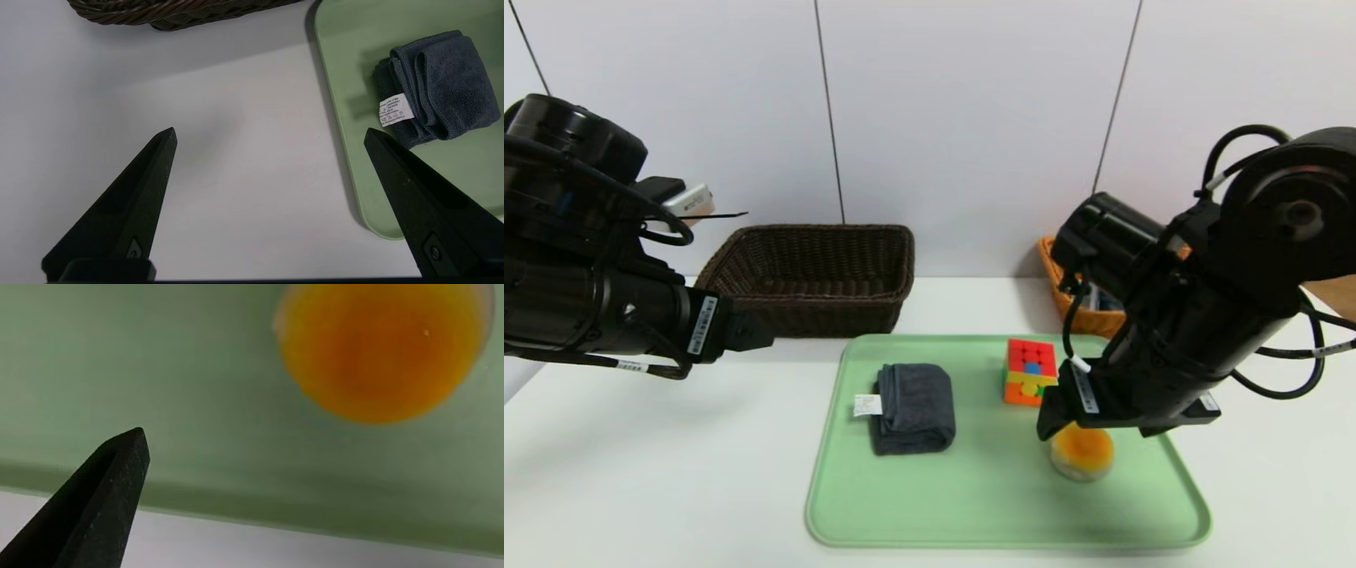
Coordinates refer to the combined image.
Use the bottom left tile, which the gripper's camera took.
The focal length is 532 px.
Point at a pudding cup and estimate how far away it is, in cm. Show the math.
Location: (382, 320)
Opposite edges: (288, 284), (475, 360)
Apparent size = √((475 − 288)² + (360 − 284)²) = 202 px
Physical size ≈ 5.5 cm
Distance = focal length × physical size / apparent size = 532 × 5.5 / 202 = 14.5 cm
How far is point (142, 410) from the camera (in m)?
0.20
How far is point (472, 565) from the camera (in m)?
0.22
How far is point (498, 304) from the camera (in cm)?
17.4
